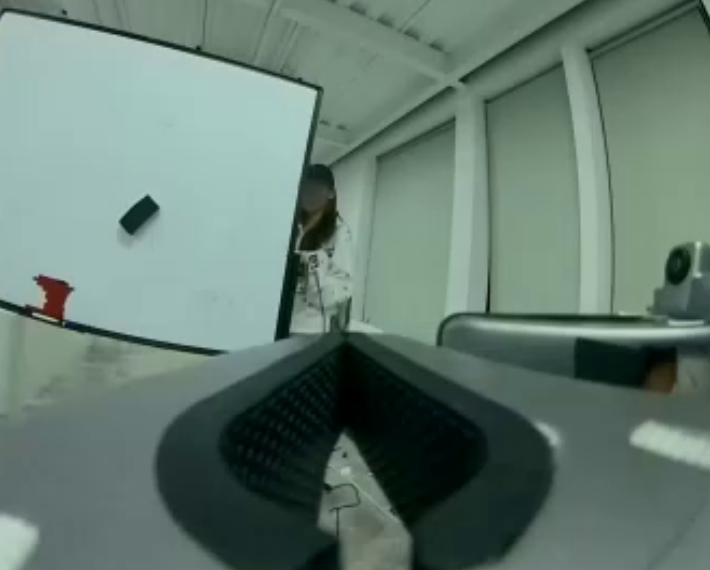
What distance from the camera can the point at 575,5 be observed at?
1149mm

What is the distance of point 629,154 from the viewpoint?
1192 mm

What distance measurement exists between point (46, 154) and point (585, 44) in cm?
236.1

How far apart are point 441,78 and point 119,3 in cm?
240.1

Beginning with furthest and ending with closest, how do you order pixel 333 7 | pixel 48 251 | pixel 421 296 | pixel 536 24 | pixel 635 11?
pixel 421 296 → pixel 333 7 → pixel 536 24 → pixel 635 11 → pixel 48 251

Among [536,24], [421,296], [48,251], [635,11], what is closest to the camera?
[48,251]

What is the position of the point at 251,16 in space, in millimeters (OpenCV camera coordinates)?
(-706, -1719, 1587)

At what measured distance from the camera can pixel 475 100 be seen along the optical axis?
191.4 cm

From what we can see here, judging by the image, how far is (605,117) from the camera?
126.0cm

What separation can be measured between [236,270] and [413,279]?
1.983 meters

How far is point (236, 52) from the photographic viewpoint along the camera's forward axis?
1.984 metres

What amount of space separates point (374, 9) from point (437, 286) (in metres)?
1.955

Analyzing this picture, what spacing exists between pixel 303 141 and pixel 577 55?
1566 mm

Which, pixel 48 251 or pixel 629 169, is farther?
pixel 629 169

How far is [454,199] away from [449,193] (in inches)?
11.43

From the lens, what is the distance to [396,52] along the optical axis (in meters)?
1.683

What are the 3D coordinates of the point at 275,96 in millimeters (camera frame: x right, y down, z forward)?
(-228, -515, 784)

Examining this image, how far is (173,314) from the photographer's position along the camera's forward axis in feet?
2.500

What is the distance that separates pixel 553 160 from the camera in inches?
61.37

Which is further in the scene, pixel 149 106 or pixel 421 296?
pixel 421 296

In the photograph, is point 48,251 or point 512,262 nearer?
point 48,251

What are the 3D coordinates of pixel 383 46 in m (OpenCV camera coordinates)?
(0.186, -1.452, 1.638)

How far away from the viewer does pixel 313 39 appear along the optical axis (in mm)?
1769
